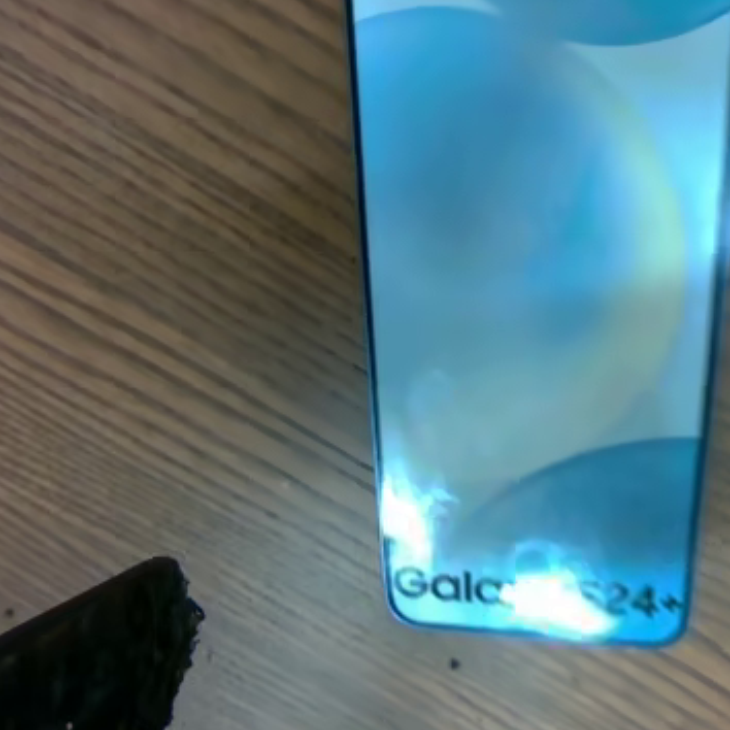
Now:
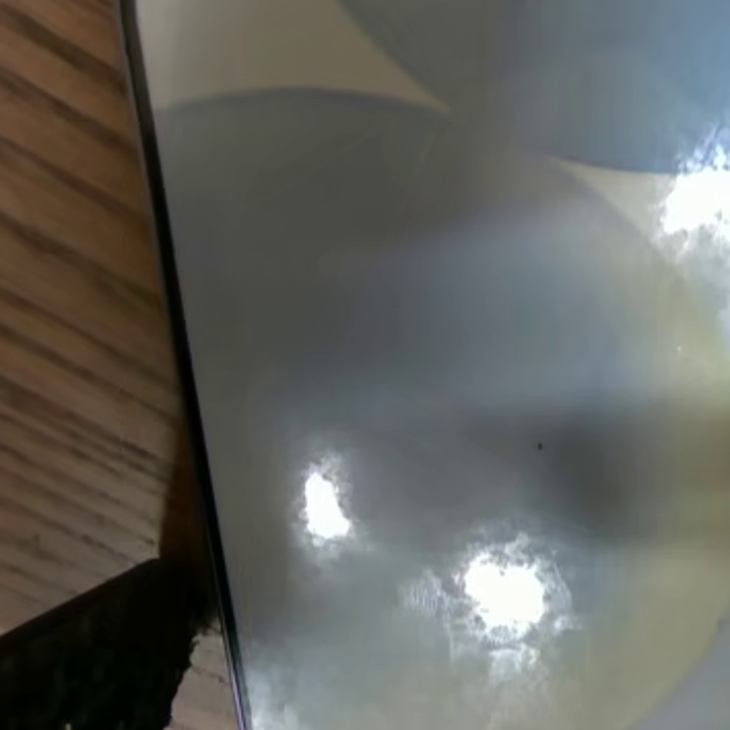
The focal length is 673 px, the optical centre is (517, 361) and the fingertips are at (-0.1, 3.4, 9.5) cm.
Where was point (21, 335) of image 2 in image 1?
[263, 163]
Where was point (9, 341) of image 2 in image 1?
[256, 168]
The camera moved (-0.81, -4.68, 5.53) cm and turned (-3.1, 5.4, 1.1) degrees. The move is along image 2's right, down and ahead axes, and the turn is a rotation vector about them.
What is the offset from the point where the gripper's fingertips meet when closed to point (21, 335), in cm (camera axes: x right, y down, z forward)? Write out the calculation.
Match in image 1: (263, 163)
Lens distortion: small
Without the rotation = (263, 163) rotated by (3.1, -5.4, -1.1) degrees = (178, 119)
Shift in y = 119 − 335 = -216 px
Pixels from centre = 119 − 361 = -242 px
Depth = (focal length × move down − pixels from centre × move ahead) ÷ shift = (673 × (-4.68) − (-242) × 5.53) ÷ (-216) = (-3149.64 − (-1338.26)) ÷ (-216) = -1811.38 ÷ (-216) = 8.4 cm
Right of the camera = (x − centre x) × depth ÷ focal length = (21 − 517) × 8.4 ÷ 673 = -6.2 cm
Down from the camera = (y − centre y) × depth ÷ focal length = (335 − 361) × 8.4 ÷ 673 = -0.3 cm
From the fingertips = (right, down, depth) − fingertips = (-6.2, -0.3, 8.4) − (-0.1, 3.4, 9.5) = (-6.1, -3.7, -1.1) cm
If I closed now, would that point be between the fingertips? no
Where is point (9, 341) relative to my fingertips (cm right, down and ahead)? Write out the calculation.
Match in image 1: (256, 168)
Lens distortion: small
Without the rotation = (256, 168) rotated by (3.1, -5.4, -1.1) degrees = (170, 125)
Shift in y = 125 − 341 = -216 px
Pixels from centre = 125 − 361 = -236 px
Depth = (focal length × move down − pixels from centre × move ahead) ÷ shift = (673 × (-4.68) − (-236) × 5.53) ÷ (-216) = (-3149.64 − (-1305.08)) ÷ (-216) = -1844.56 ÷ (-216) = 8.5 cm
Right of the camera = (x − centre x) × depth ÷ focal length = (9 − 517) × 8.5 ÷ 673 = -6.4 cm
Down from the camera = (y − centre y) × depth ÷ focal length = (341 − 361) × 8.5 ÷ 673 = -0.3 cm
From the fingertips = (right, down, depth) − fingertips = (-6.4, -0.3, 8.5) − (-0.1, 3.4, 9.5) = (-6.3, -3.7, -1.0) cm
If I closed now, would that point be between the fingertips? no
